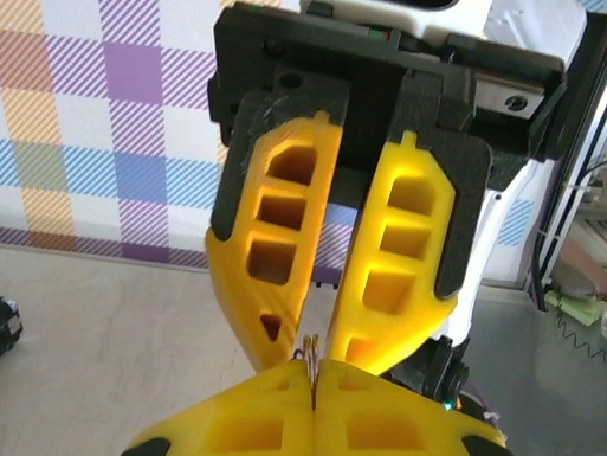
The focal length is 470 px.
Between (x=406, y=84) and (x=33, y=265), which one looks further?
(x=33, y=265)

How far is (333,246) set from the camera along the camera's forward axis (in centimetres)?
82.9

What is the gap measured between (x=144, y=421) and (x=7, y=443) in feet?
0.444

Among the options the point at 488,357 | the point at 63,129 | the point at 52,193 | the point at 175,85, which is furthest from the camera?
the point at 52,193

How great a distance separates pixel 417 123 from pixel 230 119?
0.212ft

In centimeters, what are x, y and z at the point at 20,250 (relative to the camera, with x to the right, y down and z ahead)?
(-47.6, 3.8, 78.4)

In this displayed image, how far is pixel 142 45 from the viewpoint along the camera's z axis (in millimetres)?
689

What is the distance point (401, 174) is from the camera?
0.110 metres

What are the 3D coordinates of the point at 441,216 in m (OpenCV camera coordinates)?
(0.032, -0.003, 0.107)

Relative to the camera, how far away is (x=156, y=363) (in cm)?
60.3

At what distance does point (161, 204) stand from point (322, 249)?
0.295m

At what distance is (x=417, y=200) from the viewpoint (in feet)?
0.368

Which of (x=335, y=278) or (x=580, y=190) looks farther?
(x=335, y=278)

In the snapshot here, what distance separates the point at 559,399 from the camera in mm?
609

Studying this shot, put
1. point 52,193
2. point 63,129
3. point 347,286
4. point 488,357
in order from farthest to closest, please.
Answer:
point 52,193
point 63,129
point 488,357
point 347,286

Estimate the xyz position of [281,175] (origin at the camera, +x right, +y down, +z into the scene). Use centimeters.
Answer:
(-0.6, -1.3, 11.7)

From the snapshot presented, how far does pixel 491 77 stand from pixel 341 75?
0.042 metres

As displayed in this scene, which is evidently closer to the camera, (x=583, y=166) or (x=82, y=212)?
(x=583, y=166)

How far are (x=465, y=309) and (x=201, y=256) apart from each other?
1.778 ft

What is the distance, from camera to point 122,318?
0.667m

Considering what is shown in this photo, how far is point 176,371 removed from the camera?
59.4 cm

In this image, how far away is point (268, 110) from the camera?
11.2cm

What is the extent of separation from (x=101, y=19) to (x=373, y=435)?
757mm
